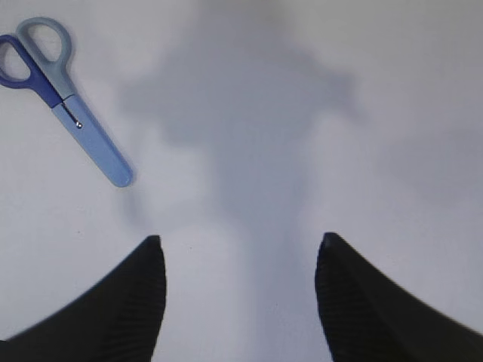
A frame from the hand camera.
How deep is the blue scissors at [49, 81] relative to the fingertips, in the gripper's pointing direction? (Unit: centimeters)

14.9 centimeters

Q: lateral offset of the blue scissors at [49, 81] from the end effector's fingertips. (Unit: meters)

left 0.121 meters

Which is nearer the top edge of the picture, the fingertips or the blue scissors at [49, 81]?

the blue scissors at [49, 81]

